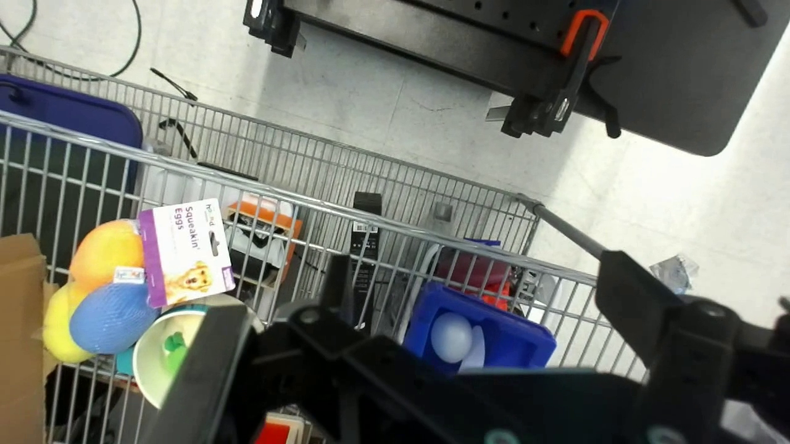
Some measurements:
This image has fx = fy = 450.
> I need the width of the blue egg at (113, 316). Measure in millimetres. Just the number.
78
